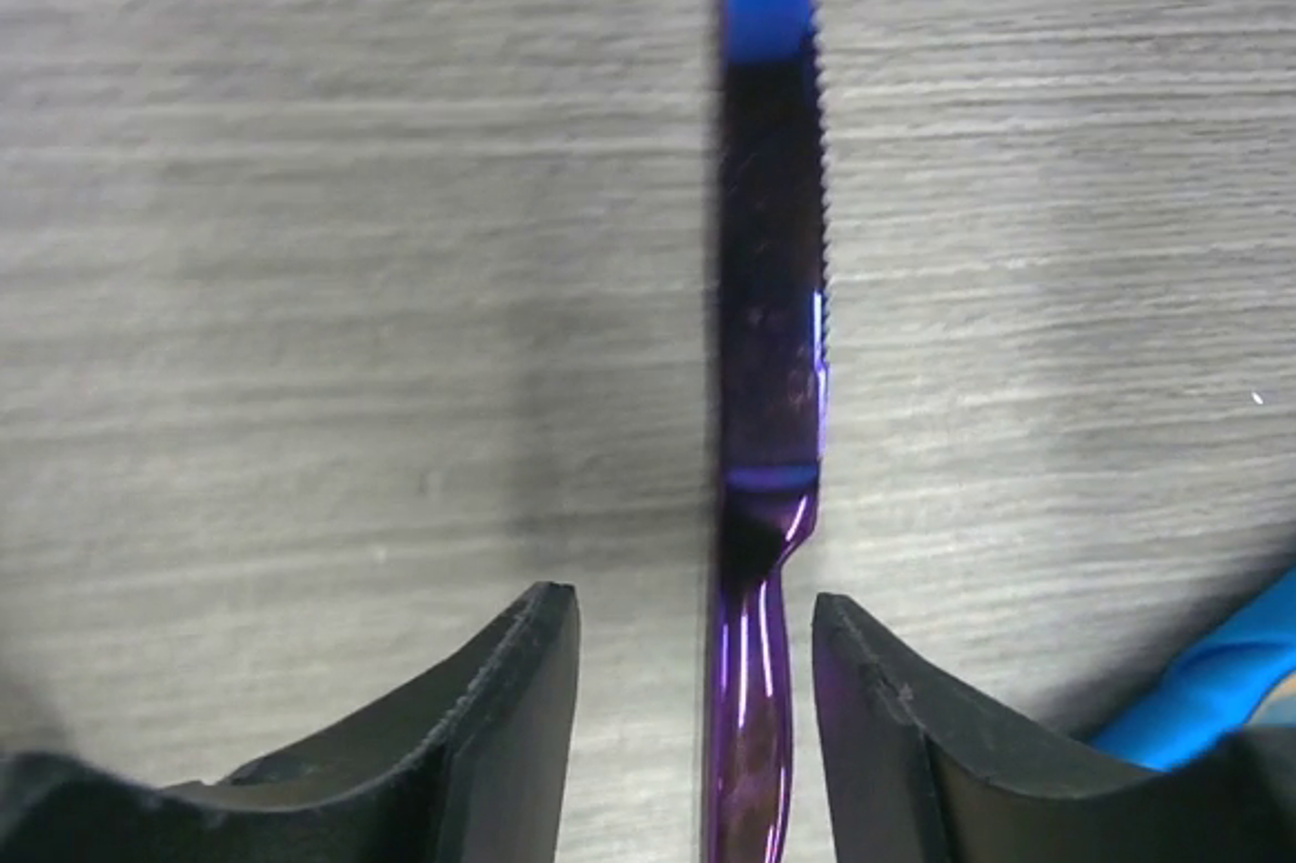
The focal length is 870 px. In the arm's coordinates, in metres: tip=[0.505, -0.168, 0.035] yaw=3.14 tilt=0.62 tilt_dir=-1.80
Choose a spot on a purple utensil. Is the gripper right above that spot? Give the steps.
Purple utensil: pixel (771, 313)
Spot straight below the gripper: (679, 570)
Offset right in the image ≈ 0.016 m
Offset up in the image ≈ 0.048 m
Image right, in the arm's axes = (cos(yaw), sin(yaw)) = (cos(3.14), sin(3.14)) = (-1.000, 0.002)
Image up, in the arm's axes = (-sin(yaw), cos(yaw)) = (-0.002, -1.000)
Move = offset right × image right + offset up × image up = 0.016 × (-1.000, 0.002) + 0.048 × (-0.002, -1.000) = (-0.016, -0.048) m
New position = tip + move = (0.505, -0.168) + (-0.016, -0.048) = (0.489, -0.216) m
Length of the move = √((-0.016)² + (-0.048)²) = 0.051 m
Lined up (within 0.02 m)? 0.051 ≥ 0.02, so no
